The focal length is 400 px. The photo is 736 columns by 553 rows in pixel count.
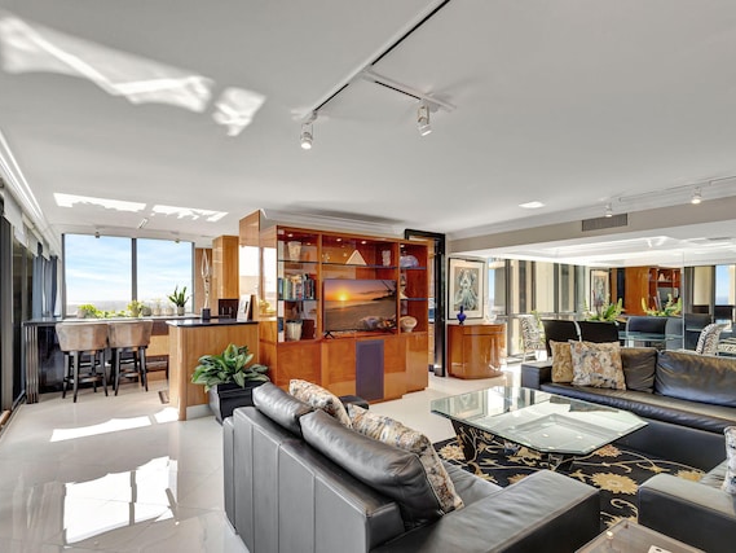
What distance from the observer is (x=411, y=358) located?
557 cm

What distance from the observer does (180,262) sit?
8010 millimetres

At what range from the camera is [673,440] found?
3191 mm

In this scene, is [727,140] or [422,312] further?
[422,312]

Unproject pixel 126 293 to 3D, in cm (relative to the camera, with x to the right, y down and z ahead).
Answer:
(-463, 32, 752)

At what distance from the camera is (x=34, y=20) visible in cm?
152

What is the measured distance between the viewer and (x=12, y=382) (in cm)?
434

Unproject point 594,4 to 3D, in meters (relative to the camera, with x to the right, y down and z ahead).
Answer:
(0.82, -0.99, 1.44)

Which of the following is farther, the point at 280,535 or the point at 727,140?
the point at 727,140

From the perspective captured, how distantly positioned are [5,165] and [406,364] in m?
4.63

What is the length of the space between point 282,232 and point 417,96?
2.84m

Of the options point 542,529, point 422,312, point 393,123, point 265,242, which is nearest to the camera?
point 542,529

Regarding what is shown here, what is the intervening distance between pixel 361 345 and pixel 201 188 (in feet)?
8.57

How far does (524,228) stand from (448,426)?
121 inches

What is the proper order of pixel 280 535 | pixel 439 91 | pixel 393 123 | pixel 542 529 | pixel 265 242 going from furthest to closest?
pixel 265 242, pixel 393 123, pixel 439 91, pixel 280 535, pixel 542 529

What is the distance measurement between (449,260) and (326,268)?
2649 mm

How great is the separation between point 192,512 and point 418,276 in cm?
413

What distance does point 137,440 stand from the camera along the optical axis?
363 centimetres

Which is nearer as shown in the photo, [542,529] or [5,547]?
[542,529]

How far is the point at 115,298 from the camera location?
7.42 metres

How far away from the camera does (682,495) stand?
1.70m

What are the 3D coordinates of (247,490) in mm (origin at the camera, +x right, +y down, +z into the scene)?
(-615, 1089, 2013)

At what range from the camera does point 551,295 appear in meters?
8.83
